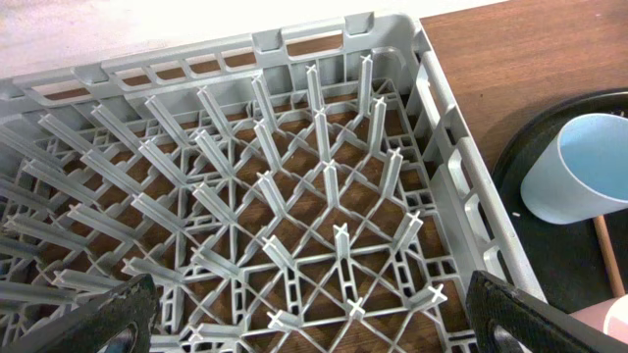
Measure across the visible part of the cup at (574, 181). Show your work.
Real size ≈ 8.8 cm
Opposite edges: (574, 119), (574, 222)
Apparent size = 222 - 119 = 103 px
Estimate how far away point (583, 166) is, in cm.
28.9
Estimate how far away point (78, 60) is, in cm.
42.9
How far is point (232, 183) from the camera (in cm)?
34.3
